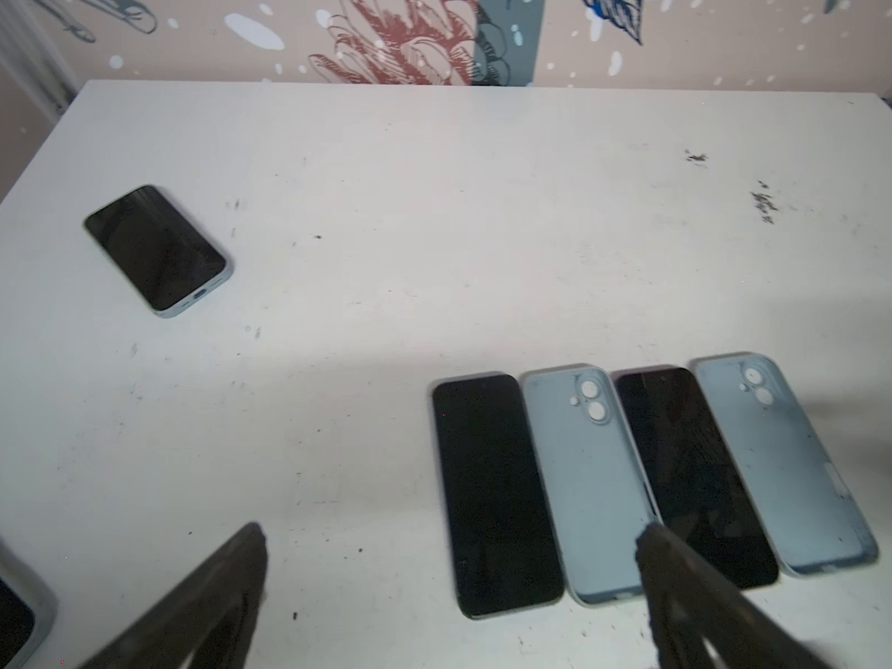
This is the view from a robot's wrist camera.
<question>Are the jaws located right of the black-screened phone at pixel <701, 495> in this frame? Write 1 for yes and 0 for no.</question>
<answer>0</answer>
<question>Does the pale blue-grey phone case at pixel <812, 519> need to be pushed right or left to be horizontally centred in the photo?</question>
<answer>Left.</answer>
